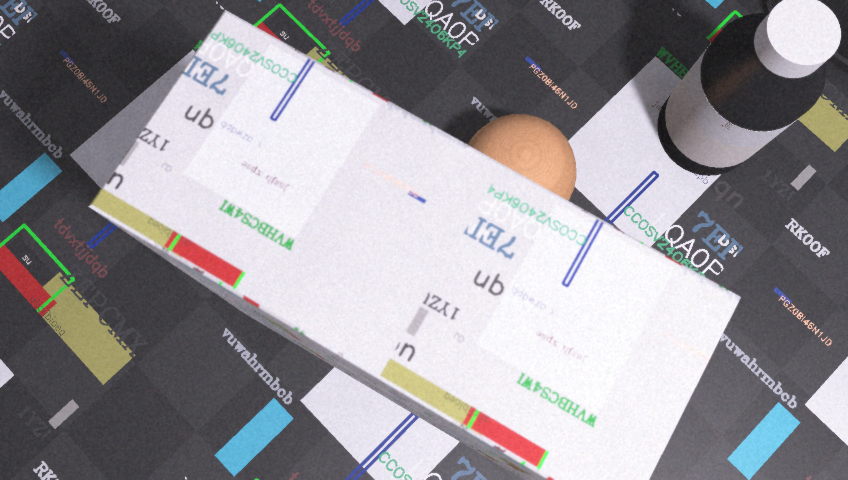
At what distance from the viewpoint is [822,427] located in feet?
1.390

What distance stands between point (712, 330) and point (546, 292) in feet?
0.141

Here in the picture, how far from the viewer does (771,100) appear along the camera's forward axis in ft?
1.192

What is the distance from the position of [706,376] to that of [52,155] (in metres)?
0.357

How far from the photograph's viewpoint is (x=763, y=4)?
18.52 inches

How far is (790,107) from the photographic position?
1.202 feet

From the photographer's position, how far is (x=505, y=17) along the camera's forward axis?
1.537ft

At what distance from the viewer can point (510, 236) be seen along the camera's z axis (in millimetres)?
220

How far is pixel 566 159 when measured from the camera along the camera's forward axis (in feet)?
1.316

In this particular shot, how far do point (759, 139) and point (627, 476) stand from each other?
0.784 feet

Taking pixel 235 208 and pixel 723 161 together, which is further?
pixel 723 161

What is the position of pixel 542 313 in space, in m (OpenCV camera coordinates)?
(0.030, 0.019, 0.215)

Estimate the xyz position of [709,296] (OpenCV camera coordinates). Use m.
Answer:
(0.073, 0.014, 0.217)

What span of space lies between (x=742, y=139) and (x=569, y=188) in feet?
0.270

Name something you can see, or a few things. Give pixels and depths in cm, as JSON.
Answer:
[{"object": "box", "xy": [417, 262], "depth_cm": 21.8}]

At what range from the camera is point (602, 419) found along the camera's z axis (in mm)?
210

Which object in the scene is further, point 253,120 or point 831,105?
point 831,105

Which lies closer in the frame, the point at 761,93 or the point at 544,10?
the point at 761,93
